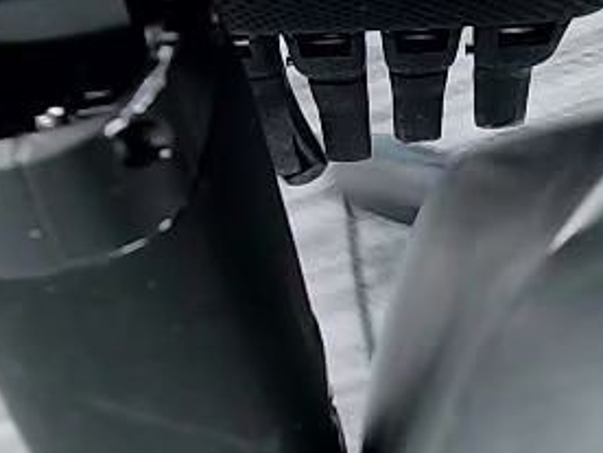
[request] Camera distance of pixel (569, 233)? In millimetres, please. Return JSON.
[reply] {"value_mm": 97}
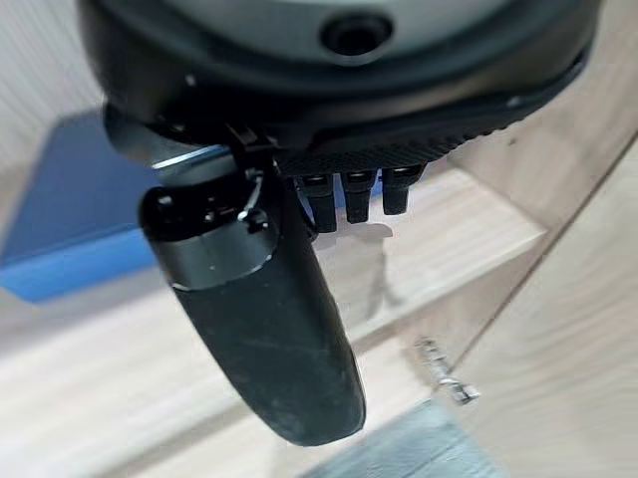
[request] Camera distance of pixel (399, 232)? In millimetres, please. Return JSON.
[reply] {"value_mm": 200}
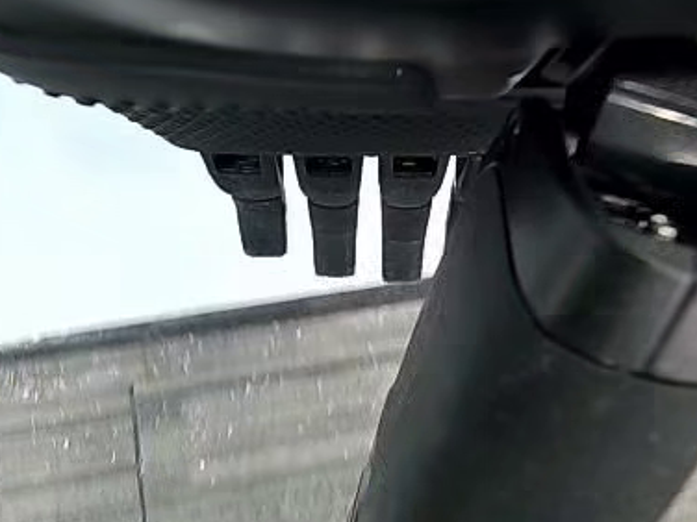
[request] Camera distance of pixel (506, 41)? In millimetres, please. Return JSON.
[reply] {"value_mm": 53}
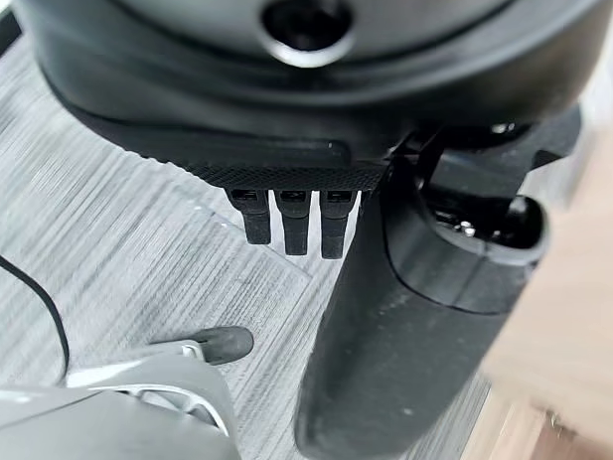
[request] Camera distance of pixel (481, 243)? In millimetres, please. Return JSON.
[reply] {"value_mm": 55}
